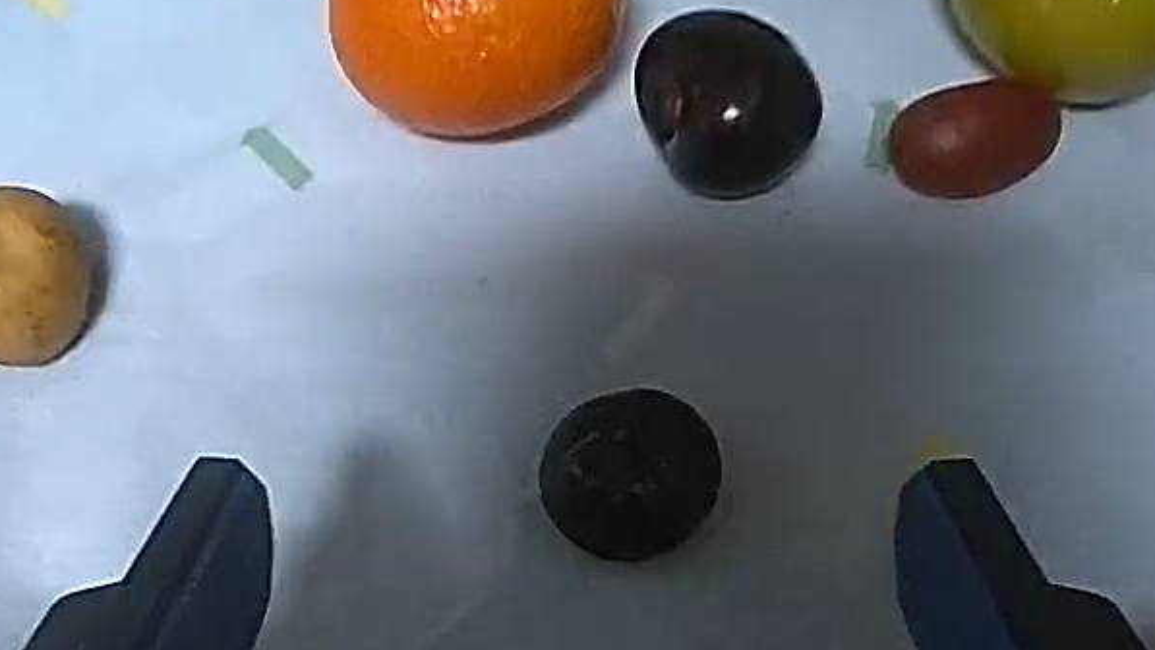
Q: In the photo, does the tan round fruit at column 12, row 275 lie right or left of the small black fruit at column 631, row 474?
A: left
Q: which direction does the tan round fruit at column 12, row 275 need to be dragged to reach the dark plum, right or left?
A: right
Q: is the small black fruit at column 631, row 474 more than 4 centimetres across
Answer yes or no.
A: no
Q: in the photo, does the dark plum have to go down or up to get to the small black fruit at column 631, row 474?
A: down
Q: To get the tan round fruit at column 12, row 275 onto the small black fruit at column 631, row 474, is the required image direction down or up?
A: down
